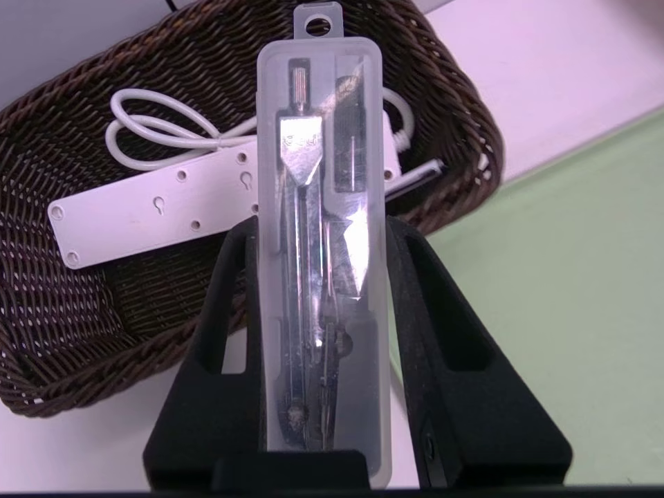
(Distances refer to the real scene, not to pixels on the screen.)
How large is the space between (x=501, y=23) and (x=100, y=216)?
1.100 feet

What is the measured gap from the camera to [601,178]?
30.7 centimetres

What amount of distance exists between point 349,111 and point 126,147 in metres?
0.255

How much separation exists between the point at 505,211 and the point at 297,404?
0.236 m

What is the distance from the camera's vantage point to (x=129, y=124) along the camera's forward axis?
0.268 meters

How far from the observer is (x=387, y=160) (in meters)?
0.266

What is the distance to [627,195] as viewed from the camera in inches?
11.87

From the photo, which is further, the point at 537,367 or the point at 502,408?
the point at 537,367

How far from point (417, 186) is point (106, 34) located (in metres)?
0.211

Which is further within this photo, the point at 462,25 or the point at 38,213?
the point at 462,25

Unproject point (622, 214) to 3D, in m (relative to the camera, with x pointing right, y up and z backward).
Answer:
(0.182, 0.022, -0.298)

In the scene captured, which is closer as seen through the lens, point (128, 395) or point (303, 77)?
point (303, 77)

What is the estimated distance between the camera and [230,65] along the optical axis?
1.004ft

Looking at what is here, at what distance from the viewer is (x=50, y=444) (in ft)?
1.002

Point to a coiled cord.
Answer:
[187, 142]

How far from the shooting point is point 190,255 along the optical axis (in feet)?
1.062

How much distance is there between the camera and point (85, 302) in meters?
0.301

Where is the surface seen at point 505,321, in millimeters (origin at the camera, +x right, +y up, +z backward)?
(106, -45, -289)
